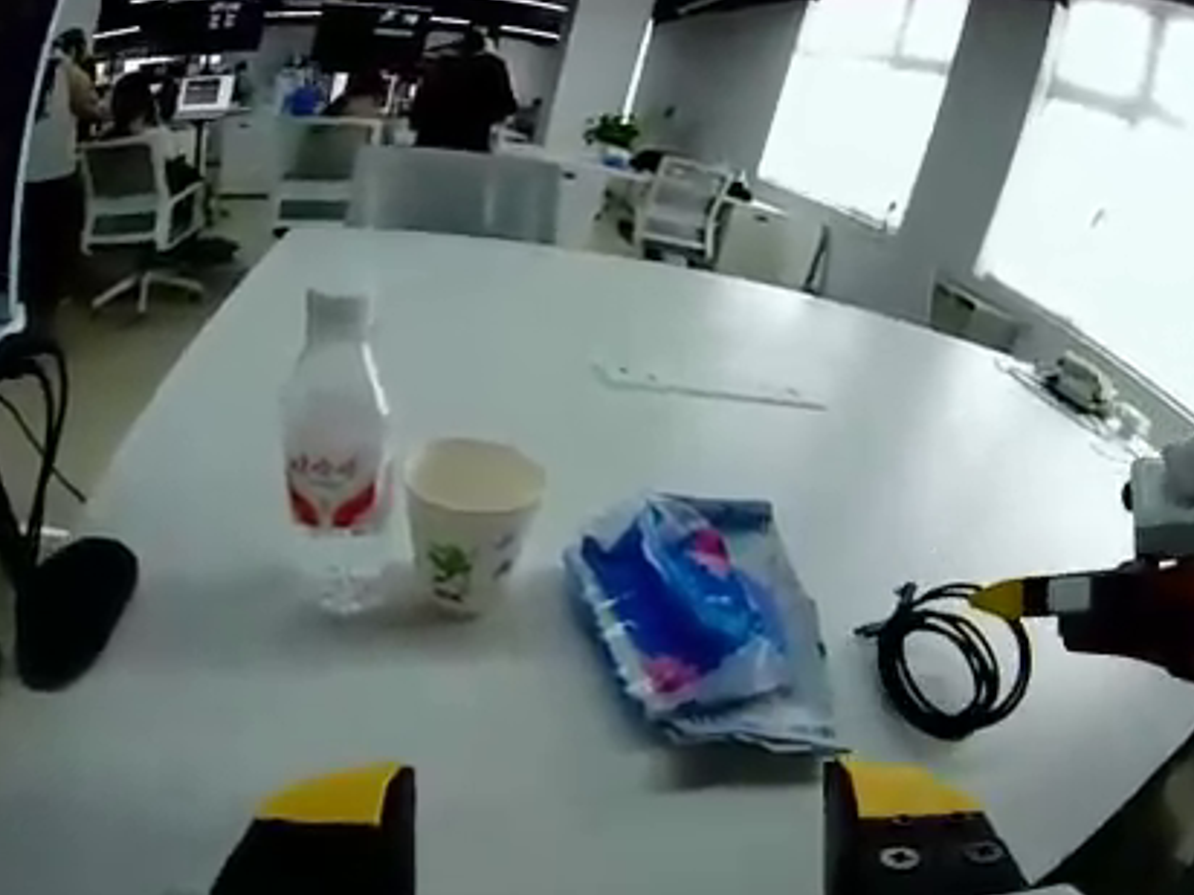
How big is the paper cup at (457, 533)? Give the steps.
Physical size ≈ 9.2 cm
Edges: (435, 600), (488, 441)
Size in pixels = √((488 − 435)² + (600 − 441)²) = 168 px
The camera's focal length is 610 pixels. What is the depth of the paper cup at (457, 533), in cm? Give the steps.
Depth = focal length × physical size ÷ size in pixels = 610 × 9.2 ÷ 168 = 33.4 cm
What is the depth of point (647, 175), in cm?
318.9
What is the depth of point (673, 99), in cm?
533.6
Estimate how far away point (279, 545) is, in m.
0.336
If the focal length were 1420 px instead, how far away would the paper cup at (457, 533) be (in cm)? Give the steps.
Depth = focal length × physical size ÷ size in pixels = 1420 × 9.2 ÷ 168 = 77.8 cm
